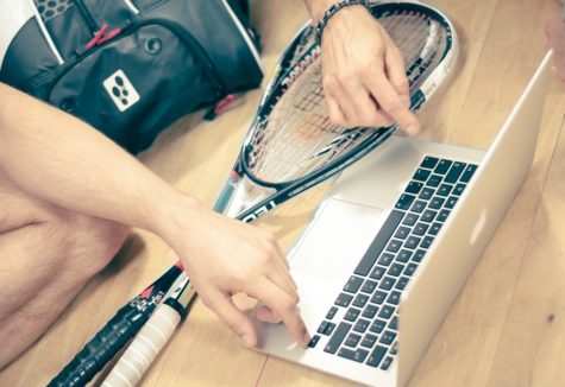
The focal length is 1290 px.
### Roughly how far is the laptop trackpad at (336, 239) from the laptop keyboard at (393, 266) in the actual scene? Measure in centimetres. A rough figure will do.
9 centimeters.

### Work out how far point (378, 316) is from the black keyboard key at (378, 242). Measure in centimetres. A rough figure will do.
10 centimeters.

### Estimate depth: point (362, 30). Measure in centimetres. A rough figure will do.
148 centimeters.

